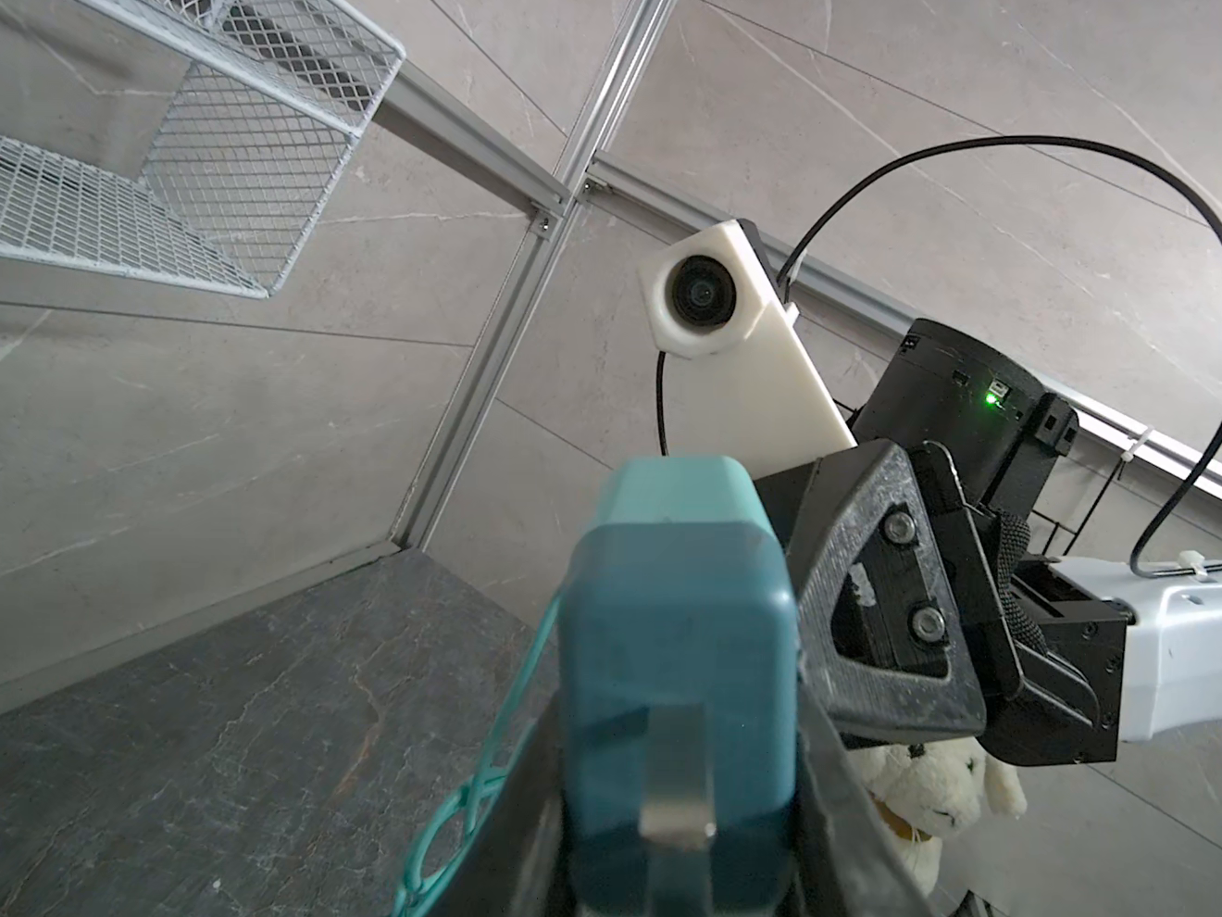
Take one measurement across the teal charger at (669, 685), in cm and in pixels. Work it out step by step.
Actual span: about 2.7 cm
Edges: (561, 689), (795, 681)
Span in pixels = sqrt((795 - 561)^2 + (689 - 681)^2) = 234 px
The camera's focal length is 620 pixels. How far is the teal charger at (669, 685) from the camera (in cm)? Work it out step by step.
Distance from the camera = focal length * actual span / span in pixels = 620 * 2.7 / 234 = 7.2 cm
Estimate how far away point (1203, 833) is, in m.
0.61
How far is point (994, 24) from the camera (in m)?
0.66
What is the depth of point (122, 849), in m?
0.33
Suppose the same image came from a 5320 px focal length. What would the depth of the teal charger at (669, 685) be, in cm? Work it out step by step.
Distance from the camera = focal length * actual span / span in pixels = 5320 * 2.7 / 234 = 61.4 cm
